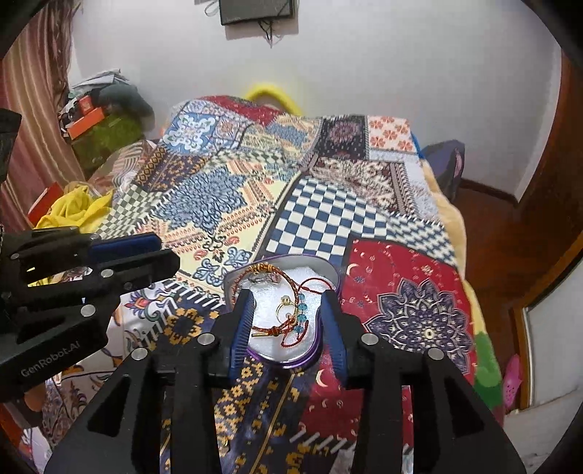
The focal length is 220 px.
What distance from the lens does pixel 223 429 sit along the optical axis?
123mm

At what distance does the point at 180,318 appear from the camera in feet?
0.647

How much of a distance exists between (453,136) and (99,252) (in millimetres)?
1653

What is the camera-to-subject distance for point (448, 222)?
1.076 feet

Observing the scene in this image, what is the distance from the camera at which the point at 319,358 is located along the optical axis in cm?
16.5

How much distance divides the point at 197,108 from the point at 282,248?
517 millimetres

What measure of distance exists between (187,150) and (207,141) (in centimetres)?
5.3

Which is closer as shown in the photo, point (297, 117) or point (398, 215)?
point (398, 215)

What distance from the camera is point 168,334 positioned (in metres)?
0.183

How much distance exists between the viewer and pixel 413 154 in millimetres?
463

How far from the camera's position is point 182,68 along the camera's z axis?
1010 millimetres

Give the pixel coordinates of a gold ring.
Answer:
[285, 304]

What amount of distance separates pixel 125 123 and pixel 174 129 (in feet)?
4.048

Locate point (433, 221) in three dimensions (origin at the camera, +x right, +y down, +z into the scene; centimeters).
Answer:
(24.2, -3.3, 30.5)

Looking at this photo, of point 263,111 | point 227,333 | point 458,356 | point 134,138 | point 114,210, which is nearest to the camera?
point 227,333

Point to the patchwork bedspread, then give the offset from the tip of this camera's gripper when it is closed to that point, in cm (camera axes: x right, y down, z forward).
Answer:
(321, 215), offset (4.4, -6.8, 14.2)

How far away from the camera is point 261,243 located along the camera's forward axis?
25.1 centimetres

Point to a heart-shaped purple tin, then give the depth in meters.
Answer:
(329, 276), 0.186 meters

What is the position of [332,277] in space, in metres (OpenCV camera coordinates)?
(0.040, 0.030, 0.184)

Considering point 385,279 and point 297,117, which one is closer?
point 385,279
